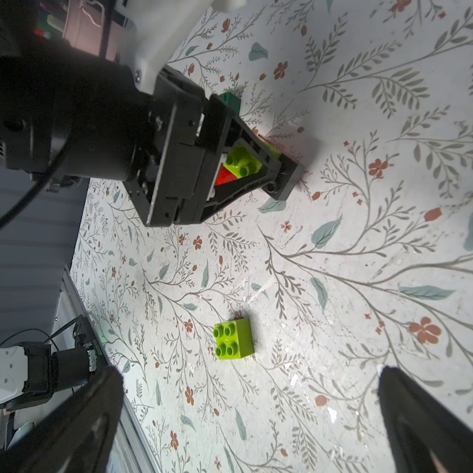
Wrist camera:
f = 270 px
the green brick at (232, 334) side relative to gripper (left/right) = left
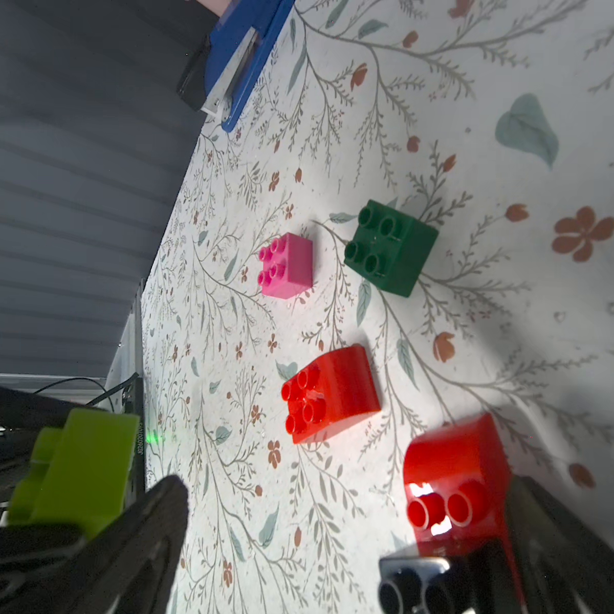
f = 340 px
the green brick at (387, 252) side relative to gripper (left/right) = right
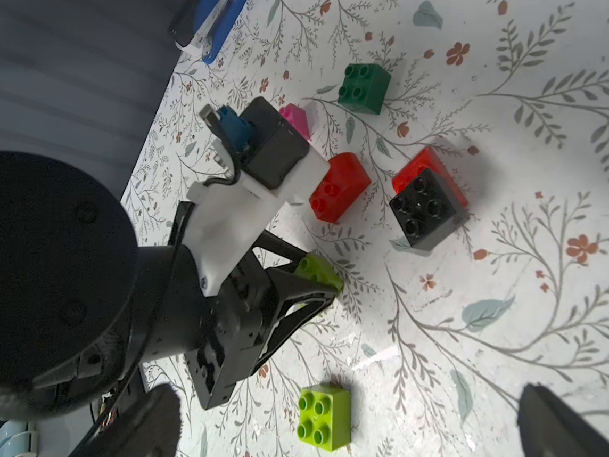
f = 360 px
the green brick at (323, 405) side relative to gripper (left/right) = left
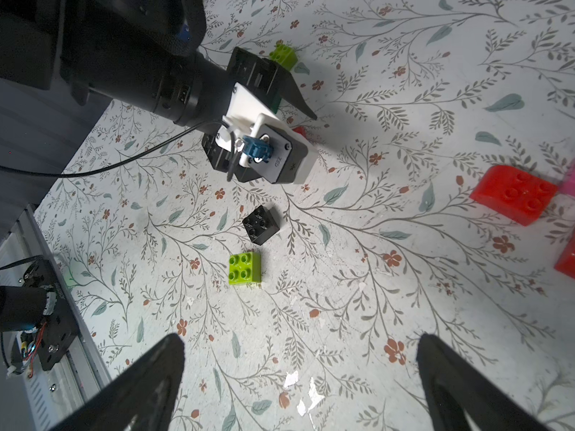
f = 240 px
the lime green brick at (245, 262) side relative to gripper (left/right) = left
